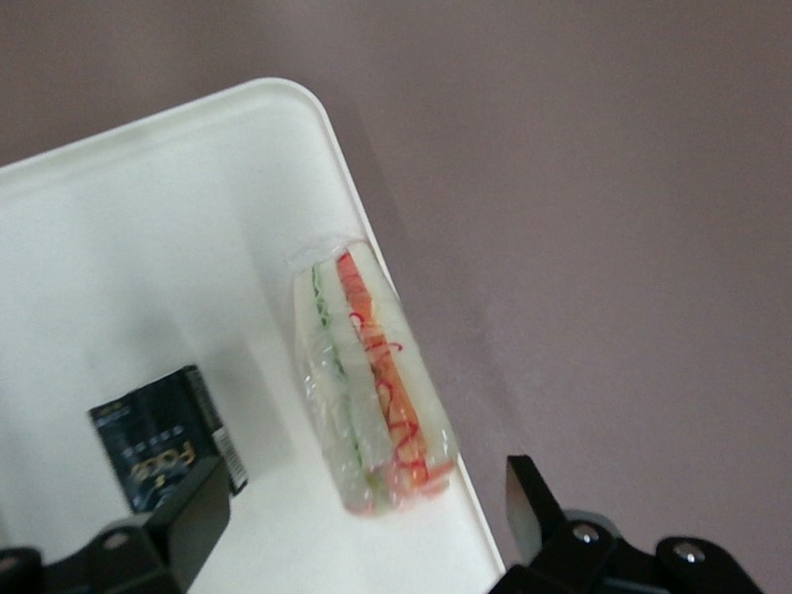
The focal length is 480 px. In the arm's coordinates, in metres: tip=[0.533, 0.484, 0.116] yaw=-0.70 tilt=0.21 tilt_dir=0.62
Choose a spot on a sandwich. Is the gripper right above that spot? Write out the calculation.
Sandwich: at (373, 385)
Going straight down, the gripper lands at: (374, 414)
Offset right in the image ≈ -0.001 m
Offset up in the image ≈ 0.015 m
Image right, in the arm's axes = (cos(yaw), sin(yaw)) = (cos(-0.70), sin(-0.70)) = (0.765, -0.644)
Image up, in the arm's axes = (-sin(yaw), cos(yaw)) = (0.644, 0.765)
Move = offset right · image right + offset up · image up = -0.001 · (0.765, -0.644) + 0.015 · (0.644, 0.765) = (0.009, 0.012) m
New position = tip + move = (0.533, 0.484) + (0.009, 0.012) = (0.542, 0.496) m
Distance to move = √(0.009² + 0.012²) = 0.015 m
Lined up (within 0.02 m)? 0.015 < 0.02, so yes
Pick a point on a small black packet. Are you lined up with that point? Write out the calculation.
Small black packet: at (162, 438)
Going straight down, the gripper lands at: (374, 414)
Offset right in the image ≈ -0.112 m
Offset up in the image ≈ -0.012 m
Image right, in the arm's axes = (cos(yaw), sin(yaw)) = (cos(-0.70), sin(-0.70)) = (0.765, -0.644)
Image up, in the arm's axes = (-sin(yaw), cos(yaw)) = (0.644, 0.765)
Move = offset right · image right + offset up · image up = -0.112 · (0.765, -0.644) + (-0.012) · (0.644, 0.765) = (-0.093, 0.063) m
New position = tip + move = (0.533, 0.484) + (-0.093, 0.063) = (0.440, 0.547) m
Distance to move = √((-0.093)² + 0.063²) = 0.112 m
Lined up (within 0.02 m)? 0.112 ≥ 0.02, so no
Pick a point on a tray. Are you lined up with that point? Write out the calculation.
Tray: at (150, 248)
Going straight down, the gripper lands at: (374, 414)
Offset right in the image ≈ -0.133 m
Offset up in the image ≈ 0.094 m
Image right, in the arm's axes = (cos(yaw), sin(yaw)) = (cos(-0.70), sin(-0.70)) = (0.765, -0.644)
Image up, in the arm's axes = (-sin(yaw), cos(yaw)) = (0.644, 0.765)
Move = offset right · image right + offset up · image up = -0.133 · (0.765, -0.644) + 0.094 · (0.644, 0.765) = (-0.041, 0.158) m
New position = tip + move = (0.533, 0.484) + (-0.041, 0.158) = (0.492, 0.642) m
Distance to move = √((-0.041)² + 0.158²) = 0.163 m
Lined up (within 0.02 m)? 0.163 ≥ 0.02, so no
